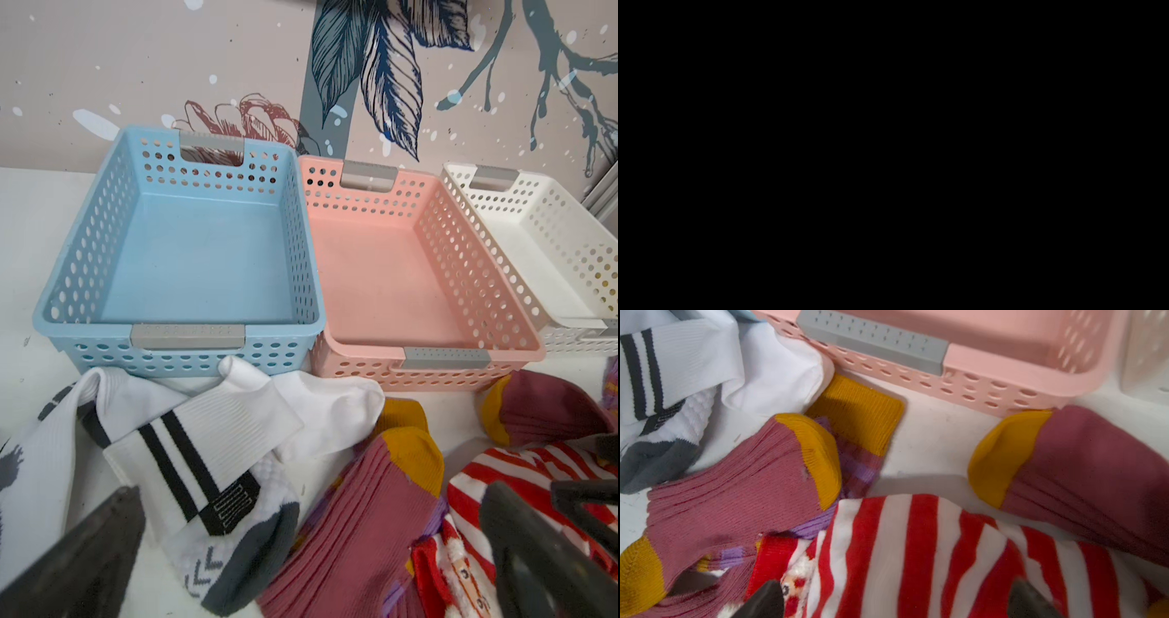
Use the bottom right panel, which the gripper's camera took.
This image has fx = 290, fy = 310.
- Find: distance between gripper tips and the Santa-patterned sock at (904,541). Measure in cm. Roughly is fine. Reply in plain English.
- Straight-line range from the fingertips to the Santa-patterned sock at (904,541): 4 cm.
